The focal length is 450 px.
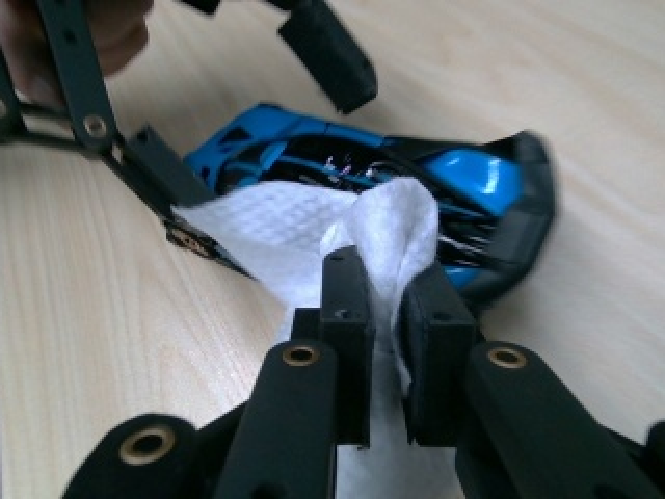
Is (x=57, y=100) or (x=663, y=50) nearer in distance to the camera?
(x=57, y=100)

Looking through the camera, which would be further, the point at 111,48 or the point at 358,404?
the point at 111,48

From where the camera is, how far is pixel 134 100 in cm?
27.1

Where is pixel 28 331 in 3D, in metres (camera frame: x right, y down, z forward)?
(-0.128, 0.034, 0.188)

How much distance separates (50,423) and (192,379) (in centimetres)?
5.6

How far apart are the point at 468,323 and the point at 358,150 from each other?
0.097 metres

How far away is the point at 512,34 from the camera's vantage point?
212 millimetres

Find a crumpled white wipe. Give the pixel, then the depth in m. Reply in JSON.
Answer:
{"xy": [287, 233], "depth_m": 0.119}

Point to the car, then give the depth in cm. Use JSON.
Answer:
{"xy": [474, 177], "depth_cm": 13.6}

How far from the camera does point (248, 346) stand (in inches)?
6.19

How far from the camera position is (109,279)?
19.3cm

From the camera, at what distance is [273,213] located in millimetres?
119

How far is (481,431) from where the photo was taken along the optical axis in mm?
69

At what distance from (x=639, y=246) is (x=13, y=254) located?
10.38 inches

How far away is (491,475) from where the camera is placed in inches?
2.53

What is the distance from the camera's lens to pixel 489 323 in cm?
14.0

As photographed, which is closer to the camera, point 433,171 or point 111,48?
point 433,171

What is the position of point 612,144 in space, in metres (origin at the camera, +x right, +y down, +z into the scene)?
(0.102, -0.038, 0.164)

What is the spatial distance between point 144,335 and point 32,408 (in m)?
0.048
